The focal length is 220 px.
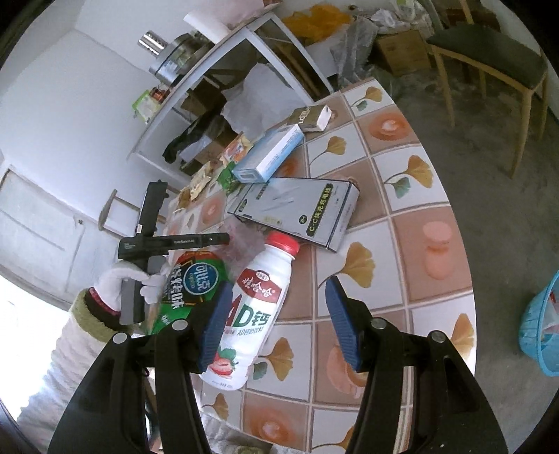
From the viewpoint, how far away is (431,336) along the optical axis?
0.065 m

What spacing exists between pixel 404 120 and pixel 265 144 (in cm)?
23.8

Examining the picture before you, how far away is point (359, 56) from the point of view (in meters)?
0.789

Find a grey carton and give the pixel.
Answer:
(297, 209)

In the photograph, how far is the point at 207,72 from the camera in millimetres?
1451

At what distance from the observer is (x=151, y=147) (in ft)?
4.672

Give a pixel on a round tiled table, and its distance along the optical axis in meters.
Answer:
(401, 195), 0.213 meters

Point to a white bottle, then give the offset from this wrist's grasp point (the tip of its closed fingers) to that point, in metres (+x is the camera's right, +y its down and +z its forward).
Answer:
(252,307), offset (-0.027, 0.043, 0.084)

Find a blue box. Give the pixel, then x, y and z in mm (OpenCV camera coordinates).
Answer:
(269,153), at (-13, -123, 327)

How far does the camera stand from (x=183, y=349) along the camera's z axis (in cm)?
6.5

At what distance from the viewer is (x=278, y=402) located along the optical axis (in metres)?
0.190

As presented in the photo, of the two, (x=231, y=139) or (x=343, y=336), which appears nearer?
(x=343, y=336)

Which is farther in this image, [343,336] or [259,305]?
[259,305]

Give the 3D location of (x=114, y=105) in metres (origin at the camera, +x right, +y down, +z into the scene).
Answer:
(-1.689, -1.300, 1.463)

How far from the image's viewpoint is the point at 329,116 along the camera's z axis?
349 mm

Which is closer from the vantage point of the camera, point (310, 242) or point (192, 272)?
point (310, 242)

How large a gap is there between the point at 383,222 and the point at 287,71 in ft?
2.441

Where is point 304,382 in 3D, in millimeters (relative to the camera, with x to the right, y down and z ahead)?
(30, 162, 188)

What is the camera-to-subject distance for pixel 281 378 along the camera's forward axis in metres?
0.206

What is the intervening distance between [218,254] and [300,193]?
0.200 metres

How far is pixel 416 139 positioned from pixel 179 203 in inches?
25.37
